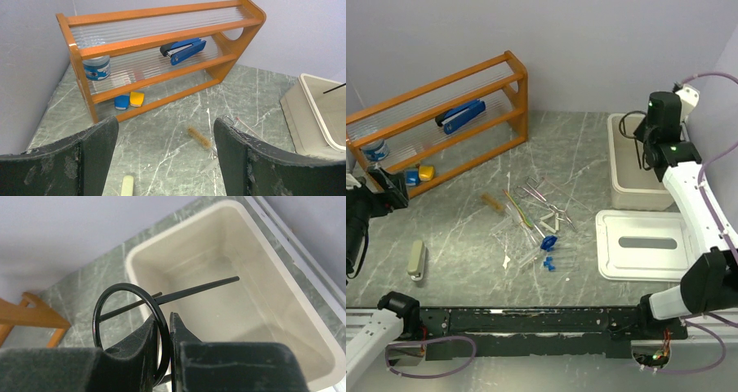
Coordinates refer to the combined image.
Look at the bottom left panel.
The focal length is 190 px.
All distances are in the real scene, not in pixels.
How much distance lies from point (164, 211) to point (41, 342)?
0.484 metres

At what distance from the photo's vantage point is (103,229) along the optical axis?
0.460 meters

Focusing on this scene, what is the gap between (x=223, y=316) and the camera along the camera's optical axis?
396 mm

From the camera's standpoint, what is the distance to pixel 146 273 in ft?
1.136

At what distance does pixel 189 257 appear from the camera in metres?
0.390

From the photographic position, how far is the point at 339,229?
1.041 ft

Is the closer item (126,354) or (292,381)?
(292,381)

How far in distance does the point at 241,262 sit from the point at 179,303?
0.525 ft

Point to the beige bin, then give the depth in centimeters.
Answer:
[254,255], 30.6 centimeters

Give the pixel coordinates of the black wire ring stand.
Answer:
(127,320)

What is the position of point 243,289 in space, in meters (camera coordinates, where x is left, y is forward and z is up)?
(-0.151, 0.399, 0.010)

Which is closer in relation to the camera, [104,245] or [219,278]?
[219,278]

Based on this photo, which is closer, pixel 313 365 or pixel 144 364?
pixel 144 364

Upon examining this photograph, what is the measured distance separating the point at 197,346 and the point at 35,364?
2.9 centimetres

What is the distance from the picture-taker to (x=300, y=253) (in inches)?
15.72

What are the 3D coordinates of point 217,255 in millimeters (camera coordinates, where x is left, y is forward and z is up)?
(-101, 424, 88)

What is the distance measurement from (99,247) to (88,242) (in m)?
0.036

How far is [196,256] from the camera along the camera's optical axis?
15.55 inches

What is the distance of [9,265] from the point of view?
0.441 meters
